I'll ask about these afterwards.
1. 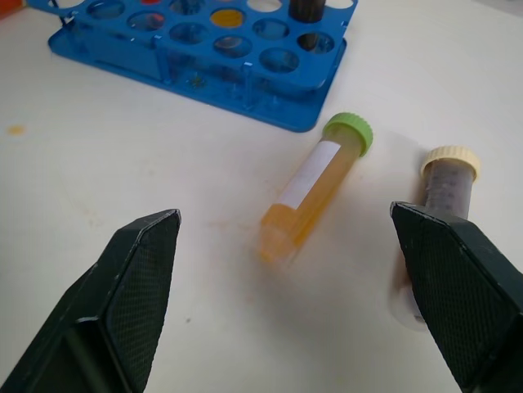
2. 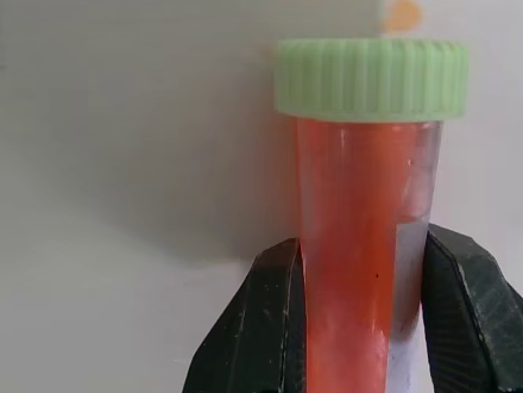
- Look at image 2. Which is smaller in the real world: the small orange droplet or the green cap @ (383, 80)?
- The small orange droplet.
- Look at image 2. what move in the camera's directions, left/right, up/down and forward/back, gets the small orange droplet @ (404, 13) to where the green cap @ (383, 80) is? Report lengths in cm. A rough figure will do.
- Left: 1 centimeter, then down: 2 centimeters, then back: 2 centimeters.
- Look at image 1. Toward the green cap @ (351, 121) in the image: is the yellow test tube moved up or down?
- Up.
